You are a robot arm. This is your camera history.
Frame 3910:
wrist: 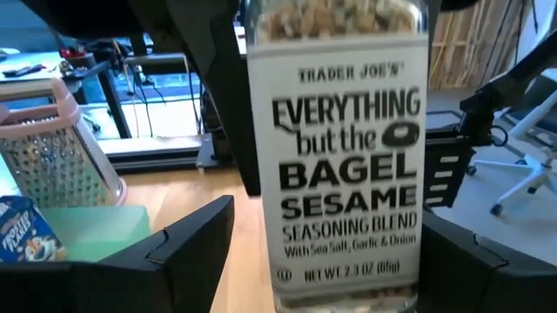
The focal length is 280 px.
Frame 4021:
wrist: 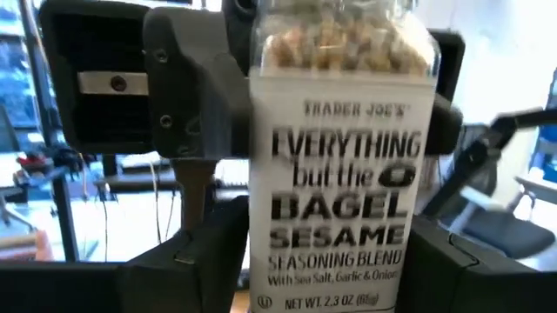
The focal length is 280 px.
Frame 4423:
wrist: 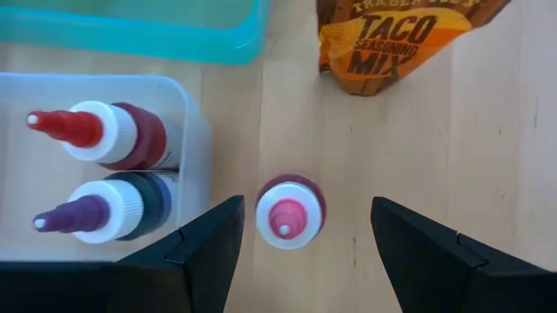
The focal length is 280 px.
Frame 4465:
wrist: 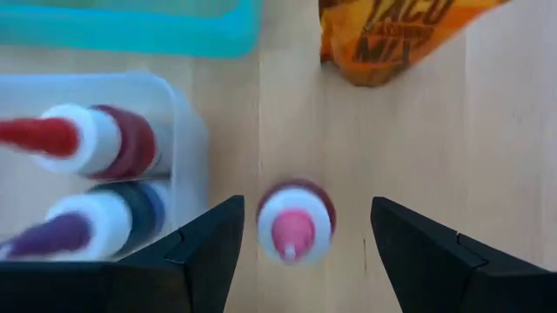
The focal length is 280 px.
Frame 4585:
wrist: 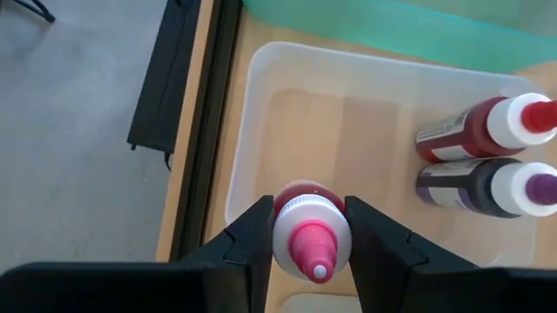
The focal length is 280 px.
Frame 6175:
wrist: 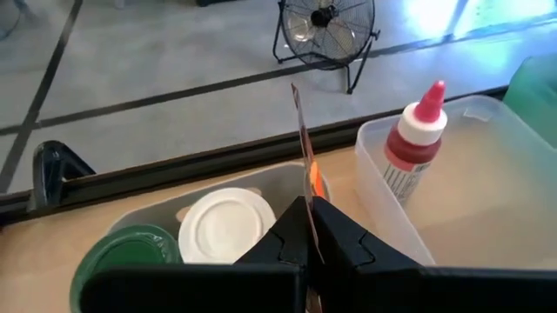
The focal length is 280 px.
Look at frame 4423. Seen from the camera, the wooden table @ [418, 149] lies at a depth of 0.21 meters.
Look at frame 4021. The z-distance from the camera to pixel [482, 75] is 2.96 meters.
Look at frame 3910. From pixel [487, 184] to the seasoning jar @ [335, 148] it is 2.23 meters.
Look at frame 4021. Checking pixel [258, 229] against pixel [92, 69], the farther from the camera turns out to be pixel [92, 69].
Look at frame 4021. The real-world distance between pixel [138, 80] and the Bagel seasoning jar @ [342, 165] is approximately 0.10 meters.
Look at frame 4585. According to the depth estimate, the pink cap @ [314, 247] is 0.08 meters from the camera.
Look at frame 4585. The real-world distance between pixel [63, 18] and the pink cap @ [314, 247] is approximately 1.50 meters.
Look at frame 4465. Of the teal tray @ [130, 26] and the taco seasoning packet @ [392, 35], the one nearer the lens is the taco seasoning packet.
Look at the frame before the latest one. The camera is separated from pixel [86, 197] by 1.07 meters.
